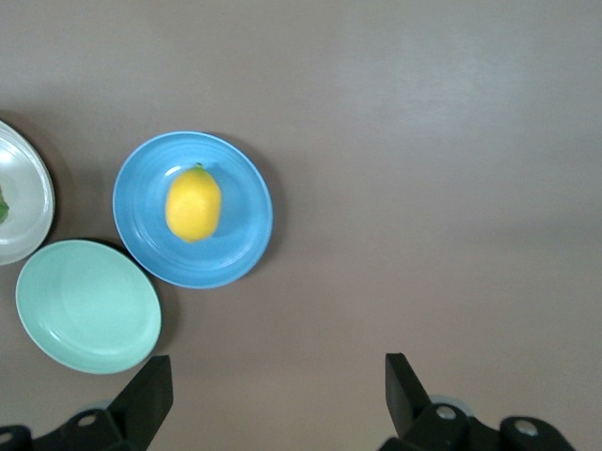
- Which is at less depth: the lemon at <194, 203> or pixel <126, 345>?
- the lemon at <194, 203>
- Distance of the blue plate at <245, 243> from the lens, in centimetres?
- 45.7 cm
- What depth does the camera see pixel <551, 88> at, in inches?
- 15.9 in
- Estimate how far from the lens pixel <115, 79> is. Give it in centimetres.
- 42.9 cm
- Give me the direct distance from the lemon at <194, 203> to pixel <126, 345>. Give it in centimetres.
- 25.4 cm
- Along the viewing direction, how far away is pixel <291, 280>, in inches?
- 18.9 in
